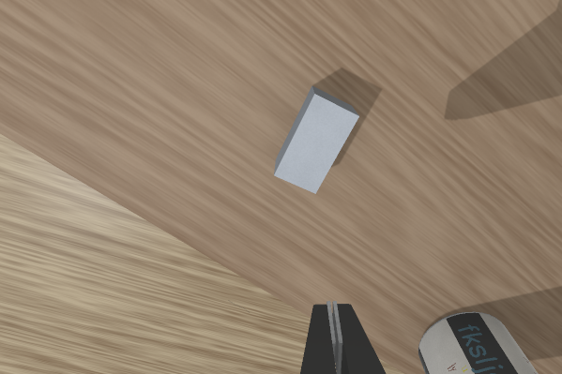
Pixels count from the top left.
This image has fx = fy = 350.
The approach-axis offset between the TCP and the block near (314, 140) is 0.088 m.
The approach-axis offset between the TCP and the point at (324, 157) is 0.087 m.
